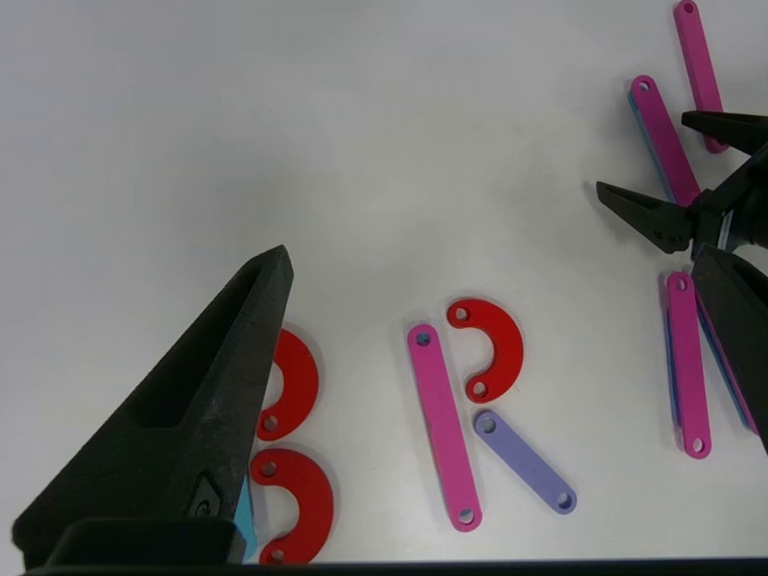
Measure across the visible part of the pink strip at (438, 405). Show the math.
Actual size ~ 13.2 cm
Opposite edges: (419, 324), (468, 530)
Apparent size = sqrt((468 - 419)**2 + (530 - 324)**2) = 212 px
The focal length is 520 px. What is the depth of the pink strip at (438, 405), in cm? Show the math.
Depth = focal length * actual size / apparent size = 520 * 13.2 / 212 = 32.4 cm
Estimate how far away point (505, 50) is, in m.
0.384
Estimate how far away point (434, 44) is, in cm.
37.4
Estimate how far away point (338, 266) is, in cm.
33.6
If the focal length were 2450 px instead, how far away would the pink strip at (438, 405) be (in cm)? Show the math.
Depth = focal length * actual size / apparent size = 2450 * 13.2 / 212 = 152.5 cm
